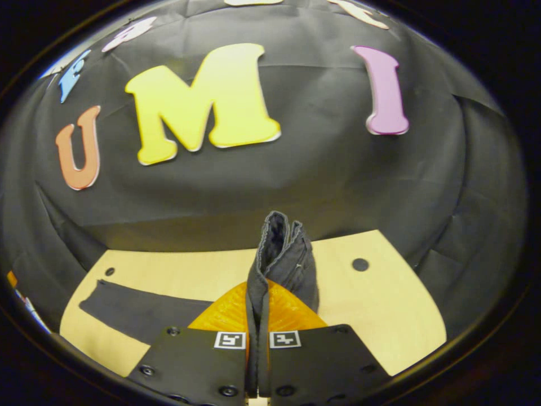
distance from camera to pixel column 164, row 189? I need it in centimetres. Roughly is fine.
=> Roughly 30 centimetres.
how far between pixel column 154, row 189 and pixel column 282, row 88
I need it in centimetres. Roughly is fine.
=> Roughly 32 centimetres.
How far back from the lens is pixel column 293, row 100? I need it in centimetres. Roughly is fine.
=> Roughly 25 centimetres.
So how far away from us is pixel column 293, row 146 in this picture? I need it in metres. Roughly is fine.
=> Roughly 0.28 metres.
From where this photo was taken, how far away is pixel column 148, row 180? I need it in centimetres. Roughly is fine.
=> Roughly 29 centimetres.
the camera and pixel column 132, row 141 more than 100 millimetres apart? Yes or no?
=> Yes.
